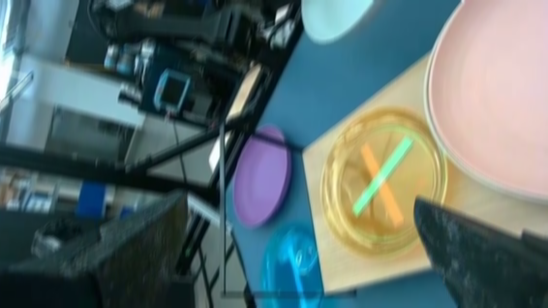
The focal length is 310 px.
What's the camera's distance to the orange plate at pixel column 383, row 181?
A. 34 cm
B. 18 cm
A
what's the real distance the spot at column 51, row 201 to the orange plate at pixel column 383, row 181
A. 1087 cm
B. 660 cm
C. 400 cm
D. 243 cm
C
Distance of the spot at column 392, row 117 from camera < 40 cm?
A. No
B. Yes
B
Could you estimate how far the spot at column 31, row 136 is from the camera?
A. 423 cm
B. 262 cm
A
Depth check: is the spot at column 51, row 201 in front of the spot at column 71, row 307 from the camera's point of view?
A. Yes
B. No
B
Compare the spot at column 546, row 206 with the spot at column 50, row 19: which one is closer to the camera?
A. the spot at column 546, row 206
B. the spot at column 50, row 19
A
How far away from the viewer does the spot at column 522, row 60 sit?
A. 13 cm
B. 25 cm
B
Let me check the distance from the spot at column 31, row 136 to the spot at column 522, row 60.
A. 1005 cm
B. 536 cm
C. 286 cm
B
